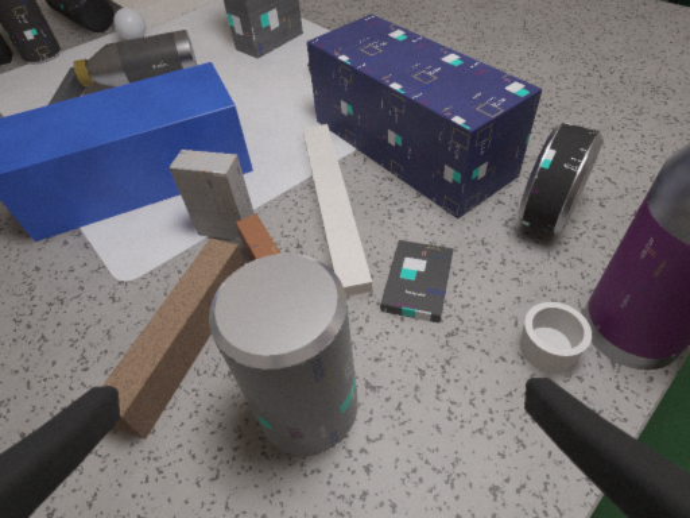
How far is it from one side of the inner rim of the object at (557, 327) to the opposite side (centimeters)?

approximately 3.2 cm

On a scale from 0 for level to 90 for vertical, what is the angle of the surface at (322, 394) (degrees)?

approximately 90 degrees

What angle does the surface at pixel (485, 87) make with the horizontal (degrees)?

approximately 0 degrees

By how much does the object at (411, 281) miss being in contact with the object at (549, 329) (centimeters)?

approximately 5.6 cm

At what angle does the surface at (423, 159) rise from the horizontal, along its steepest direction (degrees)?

approximately 90 degrees

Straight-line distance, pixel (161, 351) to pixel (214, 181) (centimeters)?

approximately 13.5 cm

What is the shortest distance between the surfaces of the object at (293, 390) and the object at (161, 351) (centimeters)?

approximately 6.0 cm

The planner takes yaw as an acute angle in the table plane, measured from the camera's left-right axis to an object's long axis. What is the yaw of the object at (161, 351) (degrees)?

approximately 70 degrees

